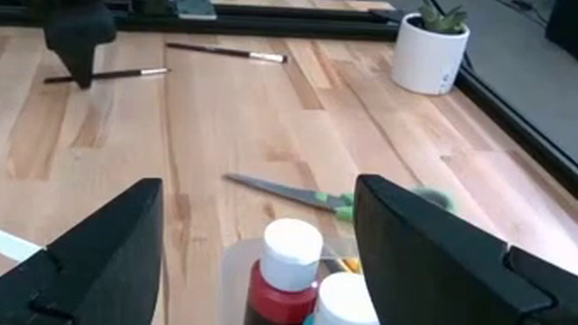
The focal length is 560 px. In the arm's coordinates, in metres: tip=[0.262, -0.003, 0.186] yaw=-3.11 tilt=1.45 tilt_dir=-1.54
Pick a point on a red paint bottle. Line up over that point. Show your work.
Red paint bottle: pixel (283, 271)
Where the gripper would land: below the picture
Gap right in the picture ≈ 0.021 m
Gap up in the picture ≈ 0.094 m
Picture right, in the arm's axes = (cos(yaw), sin(yaw)) = (cos(-3.11), sin(-3.11)) = (-1.000, -0.032)
Picture up, in the arm's axes = (-sin(yaw), cos(yaw)) = (0.032, -1.000)
Move = gap right * picture right + gap up * picture up = 0.021 * (-1.000, -0.032) + 0.094 * (0.032, -1.000) = (-0.018, -0.095) m
Goal = tip + move = (0.262, -0.003) + (-0.018, -0.095) = (0.244, -0.098) m
Length of the move = sqrt((-0.018)^2 + (-0.095)^2) = 0.097 m
Lined up already (within 0.02 m)? 0.097 >= 0.02, so no
